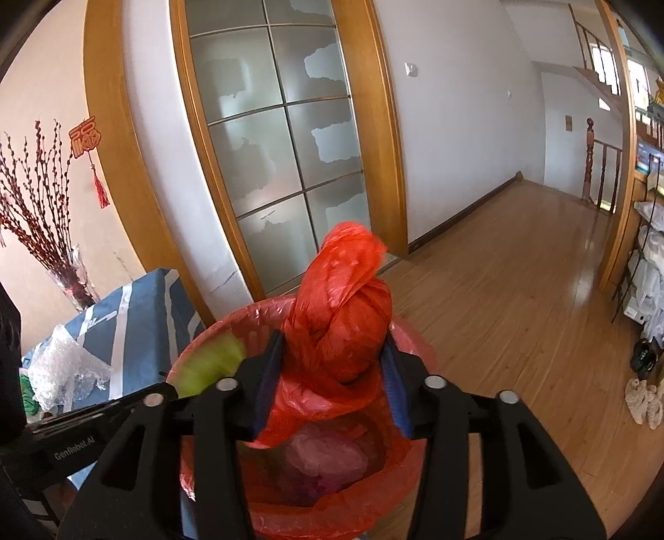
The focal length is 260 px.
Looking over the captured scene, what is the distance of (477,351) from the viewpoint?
0.987 metres

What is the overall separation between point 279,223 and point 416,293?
868mm

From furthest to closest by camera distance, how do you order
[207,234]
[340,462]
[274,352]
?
[207,234], [340,462], [274,352]

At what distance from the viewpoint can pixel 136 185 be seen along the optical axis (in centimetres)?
66.1

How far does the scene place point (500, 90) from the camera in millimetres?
1781

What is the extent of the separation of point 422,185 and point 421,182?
0.080 feet

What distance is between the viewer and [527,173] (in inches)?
114.31

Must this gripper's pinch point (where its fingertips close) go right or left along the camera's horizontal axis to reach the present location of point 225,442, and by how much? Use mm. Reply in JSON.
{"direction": "left", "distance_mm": 29}

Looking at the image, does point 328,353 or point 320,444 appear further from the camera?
point 320,444

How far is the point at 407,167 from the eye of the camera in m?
1.413

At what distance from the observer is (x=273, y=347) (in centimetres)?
10.3

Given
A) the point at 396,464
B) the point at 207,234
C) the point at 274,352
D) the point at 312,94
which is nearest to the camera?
the point at 274,352

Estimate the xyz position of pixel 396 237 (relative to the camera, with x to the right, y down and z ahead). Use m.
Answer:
(0.428, -0.213, 1.628)

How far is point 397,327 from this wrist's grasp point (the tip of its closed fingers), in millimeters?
158

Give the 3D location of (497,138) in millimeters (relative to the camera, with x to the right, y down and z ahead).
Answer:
(1723, -1364, 1987)

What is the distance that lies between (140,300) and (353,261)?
0.478 metres

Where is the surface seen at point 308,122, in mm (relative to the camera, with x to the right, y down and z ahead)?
(-125, -823, 1257)

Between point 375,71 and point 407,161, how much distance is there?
577 millimetres

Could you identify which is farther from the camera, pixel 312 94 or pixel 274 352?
pixel 312 94

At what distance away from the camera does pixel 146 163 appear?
671 millimetres

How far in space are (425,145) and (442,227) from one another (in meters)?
0.676

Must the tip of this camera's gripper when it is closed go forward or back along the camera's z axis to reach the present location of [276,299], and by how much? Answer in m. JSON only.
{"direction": "forward", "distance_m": 0.205}

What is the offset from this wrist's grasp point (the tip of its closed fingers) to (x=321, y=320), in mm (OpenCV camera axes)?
(-5, -15, -22)

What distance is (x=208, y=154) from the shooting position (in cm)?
78.6

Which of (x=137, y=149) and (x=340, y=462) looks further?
(x=137, y=149)

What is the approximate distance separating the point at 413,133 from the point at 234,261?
1.236 m

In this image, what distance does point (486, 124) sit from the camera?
1.784m
